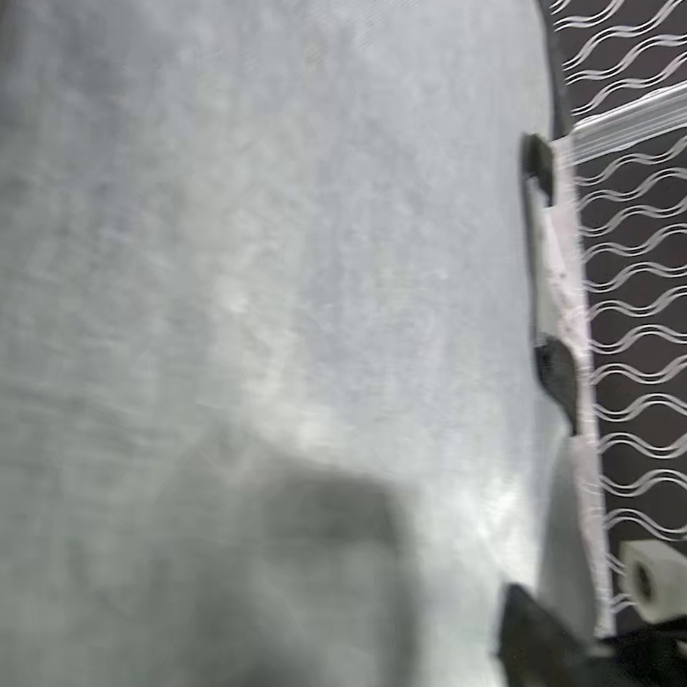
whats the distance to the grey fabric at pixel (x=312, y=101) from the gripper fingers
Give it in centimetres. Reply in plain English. Distance from the fingertips to the grey fabric at pixel (x=312, y=101): 9.8 cm.
